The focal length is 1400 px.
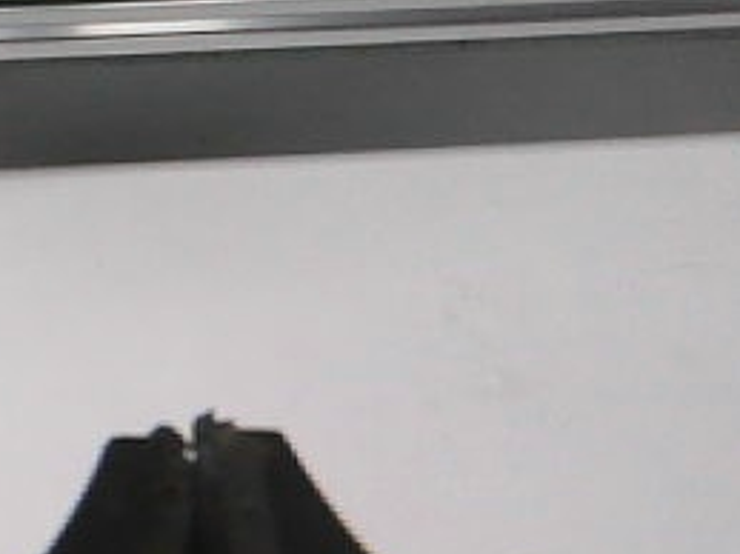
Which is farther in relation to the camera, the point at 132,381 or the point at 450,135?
the point at 450,135

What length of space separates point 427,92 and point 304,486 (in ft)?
1.072

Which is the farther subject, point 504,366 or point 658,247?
point 658,247

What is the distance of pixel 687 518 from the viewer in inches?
14.42

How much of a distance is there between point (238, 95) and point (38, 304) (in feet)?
0.301

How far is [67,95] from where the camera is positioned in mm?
406

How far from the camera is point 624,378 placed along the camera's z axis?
1.263 feet

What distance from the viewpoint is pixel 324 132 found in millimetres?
413

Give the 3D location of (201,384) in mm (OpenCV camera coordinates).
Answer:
(-44, 28, 365)

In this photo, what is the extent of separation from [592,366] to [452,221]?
56 millimetres

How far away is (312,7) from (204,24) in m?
0.028

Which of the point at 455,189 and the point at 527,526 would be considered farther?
the point at 455,189

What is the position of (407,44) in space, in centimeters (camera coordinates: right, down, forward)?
(1.0, -6.1, 36.8)

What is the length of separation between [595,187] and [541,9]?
0.070 m

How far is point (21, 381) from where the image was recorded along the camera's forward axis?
14.04 inches

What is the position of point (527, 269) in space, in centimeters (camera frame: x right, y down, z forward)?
(4.3, -0.2, 39.8)

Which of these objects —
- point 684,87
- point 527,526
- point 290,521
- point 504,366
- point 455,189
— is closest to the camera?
point 290,521

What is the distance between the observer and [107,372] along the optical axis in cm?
36.2

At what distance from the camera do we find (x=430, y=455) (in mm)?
364

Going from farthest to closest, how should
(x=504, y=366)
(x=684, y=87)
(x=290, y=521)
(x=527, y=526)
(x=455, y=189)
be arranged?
(x=684, y=87) → (x=455, y=189) → (x=504, y=366) → (x=527, y=526) → (x=290, y=521)

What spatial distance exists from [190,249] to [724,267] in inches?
5.86

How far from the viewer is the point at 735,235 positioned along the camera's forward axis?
1.362 feet

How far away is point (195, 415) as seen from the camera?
360 mm
